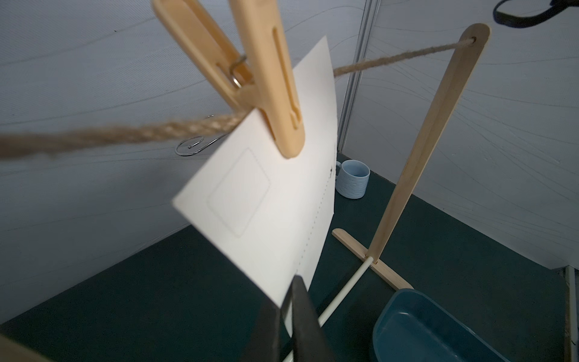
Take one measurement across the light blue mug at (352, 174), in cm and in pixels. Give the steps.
Real size: about 12.4 cm
Opposite edges: (352, 198), (353, 160)
Size in the image = sqrt((353 - 352)^2 + (198 - 160)^2) = 38 px
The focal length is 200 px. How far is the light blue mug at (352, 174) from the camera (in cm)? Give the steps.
Depth = focal length * real size / size in the image = 200 * 12.4 / 38 = 65.3 cm
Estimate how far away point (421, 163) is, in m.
0.328
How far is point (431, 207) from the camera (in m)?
0.654
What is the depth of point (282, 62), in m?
0.063
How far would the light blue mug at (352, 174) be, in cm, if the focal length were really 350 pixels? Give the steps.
Depth = focal length * real size / size in the image = 350 * 12.4 / 38 = 114.2 cm
